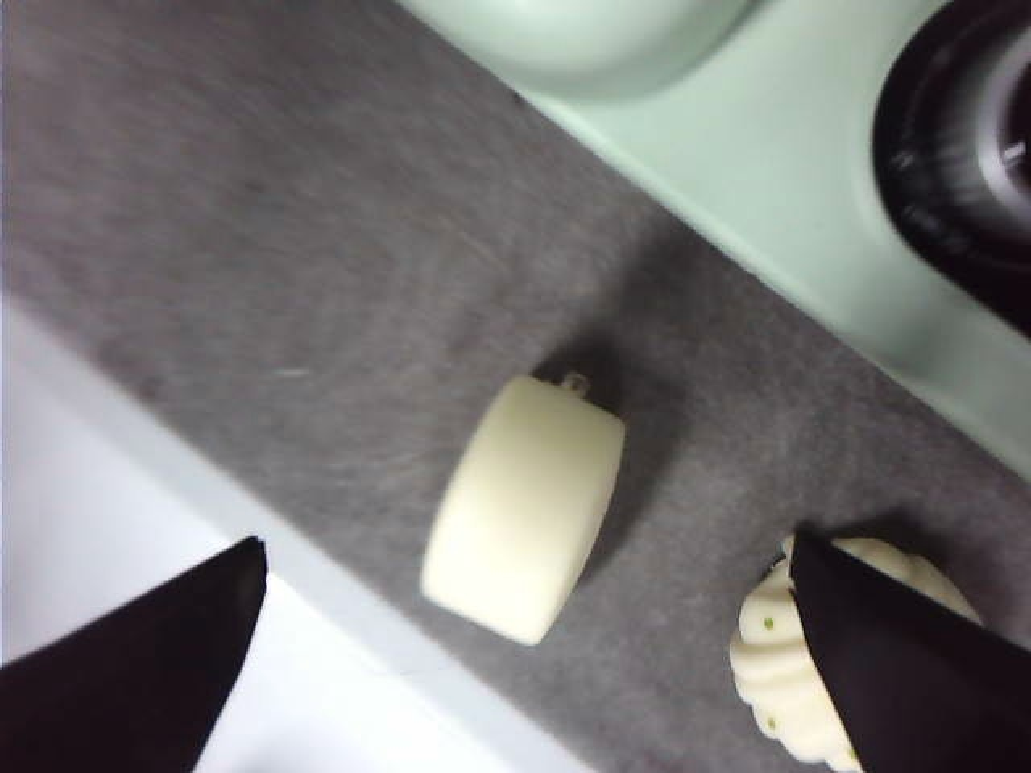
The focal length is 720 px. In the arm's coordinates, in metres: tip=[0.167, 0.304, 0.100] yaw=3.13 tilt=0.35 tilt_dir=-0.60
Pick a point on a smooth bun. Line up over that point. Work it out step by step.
Smooth bun: at (527, 506)
Where the gripper would land: (584, 486)
Gap right in the picture ~ -0.012 m
Gap up in the picture ~ -0.004 m
Picture right, in the arm's axes = (cos(yaw), sin(yaw)) = (cos(3.13), sin(3.13)) = (-1.000, 0.012)
Picture up, in the arm's axes = (-sin(yaw), cos(yaw)) = (-0.012, -1.000)
Move = gap right * picture right + gap up * picture up = -0.012 * (-1.000, 0.012) + (-0.004) * (-0.012, -1.000) = (0.012, 0.004) m
New position = tip + move = (0.167, 0.304) + (0.012, 0.004) = (0.179, 0.308) m
Length of the move = sqrt(0.012**2 + 0.004**2) = 0.013 m
Lined up to begin with (within 0.02 m)? 0.013 < 0.02, so yes
